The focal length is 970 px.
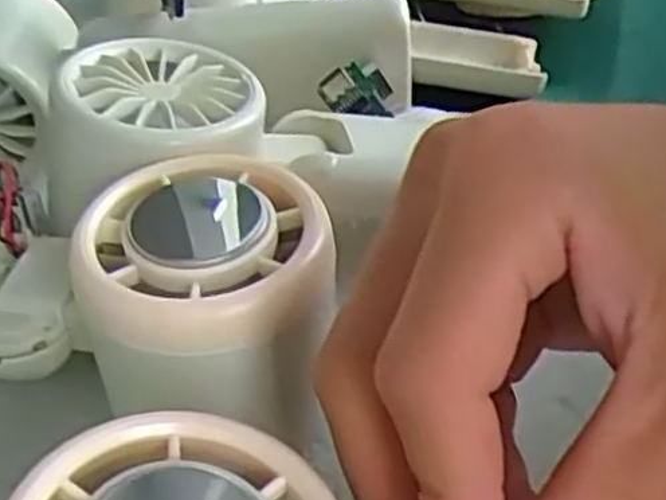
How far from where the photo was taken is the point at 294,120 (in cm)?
27.1

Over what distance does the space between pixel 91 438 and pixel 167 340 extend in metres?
0.04

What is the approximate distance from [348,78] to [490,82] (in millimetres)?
84

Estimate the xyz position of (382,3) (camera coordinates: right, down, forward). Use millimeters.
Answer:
(15, -77, 304)

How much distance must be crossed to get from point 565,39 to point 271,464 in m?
0.28

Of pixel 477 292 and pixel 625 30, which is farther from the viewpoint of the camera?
pixel 625 30

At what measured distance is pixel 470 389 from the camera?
0.15 metres

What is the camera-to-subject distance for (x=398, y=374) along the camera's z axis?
15.0 centimetres

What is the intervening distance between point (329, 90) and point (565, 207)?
0.15 meters

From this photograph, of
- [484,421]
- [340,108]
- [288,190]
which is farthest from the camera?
[340,108]

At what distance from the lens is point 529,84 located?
35.0 cm

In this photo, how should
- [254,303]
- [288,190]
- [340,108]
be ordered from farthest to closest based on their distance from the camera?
[340,108] > [288,190] > [254,303]

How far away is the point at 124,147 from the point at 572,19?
0.23 metres

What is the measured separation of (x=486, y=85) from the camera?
35.4 centimetres

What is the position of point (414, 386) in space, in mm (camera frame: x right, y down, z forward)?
(12, 21, 149)

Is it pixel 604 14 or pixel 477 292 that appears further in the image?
pixel 604 14

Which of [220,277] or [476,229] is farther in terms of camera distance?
[220,277]

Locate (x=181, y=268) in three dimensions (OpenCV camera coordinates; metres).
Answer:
(-0.031, 0.004, 0.196)

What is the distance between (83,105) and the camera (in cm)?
23.4

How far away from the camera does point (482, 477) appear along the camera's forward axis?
0.489ft

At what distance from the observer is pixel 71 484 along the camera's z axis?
15.4cm

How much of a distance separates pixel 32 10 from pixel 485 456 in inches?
9.06

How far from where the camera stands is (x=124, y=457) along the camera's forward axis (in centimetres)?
15.8
